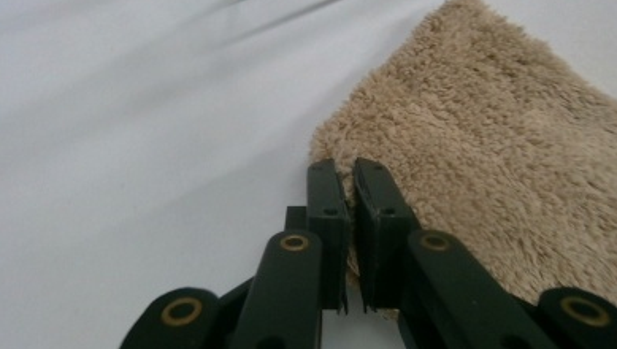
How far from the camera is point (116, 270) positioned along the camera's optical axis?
0.370ft

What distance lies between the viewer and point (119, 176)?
0.124 metres

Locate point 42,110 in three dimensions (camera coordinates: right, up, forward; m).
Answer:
(-0.101, 0.024, 0.130)

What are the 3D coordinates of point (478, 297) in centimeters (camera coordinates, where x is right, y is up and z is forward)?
(2.8, -2.0, 5.6)

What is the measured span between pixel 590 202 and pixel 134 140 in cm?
16.3

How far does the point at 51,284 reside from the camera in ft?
0.358

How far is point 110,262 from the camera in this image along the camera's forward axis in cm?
11.4

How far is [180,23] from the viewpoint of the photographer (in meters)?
0.152

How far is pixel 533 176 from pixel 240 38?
0.422ft

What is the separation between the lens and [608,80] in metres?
0.171

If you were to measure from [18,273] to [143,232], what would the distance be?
0.126 ft

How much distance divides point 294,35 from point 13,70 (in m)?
0.114

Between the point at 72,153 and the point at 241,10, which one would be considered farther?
the point at 241,10

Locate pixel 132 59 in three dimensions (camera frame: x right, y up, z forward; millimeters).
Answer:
(-74, 48, 142)

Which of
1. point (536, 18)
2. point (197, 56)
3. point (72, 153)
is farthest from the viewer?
point (536, 18)

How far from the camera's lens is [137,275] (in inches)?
4.45

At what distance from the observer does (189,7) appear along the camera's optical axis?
0.512 ft

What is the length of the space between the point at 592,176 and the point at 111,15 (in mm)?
201

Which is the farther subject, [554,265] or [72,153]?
[72,153]

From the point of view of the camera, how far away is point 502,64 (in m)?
0.146

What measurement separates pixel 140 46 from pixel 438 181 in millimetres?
131

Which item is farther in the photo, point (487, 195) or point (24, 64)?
point (24, 64)

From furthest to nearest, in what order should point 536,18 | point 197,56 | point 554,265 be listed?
1. point 536,18
2. point 197,56
3. point 554,265
